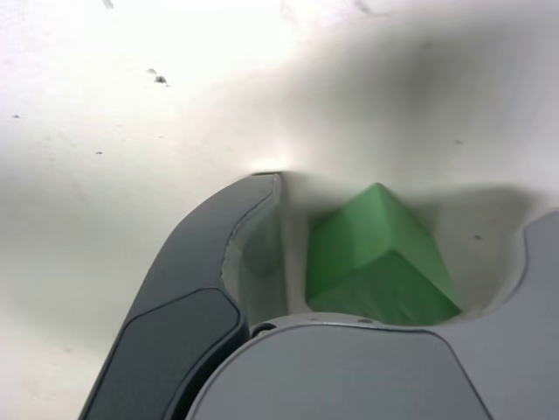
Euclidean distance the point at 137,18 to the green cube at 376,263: 11.2 cm
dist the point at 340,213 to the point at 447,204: 4.3 cm
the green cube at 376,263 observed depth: 11.0 cm
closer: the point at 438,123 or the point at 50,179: the point at 438,123
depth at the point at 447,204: 13.7 cm
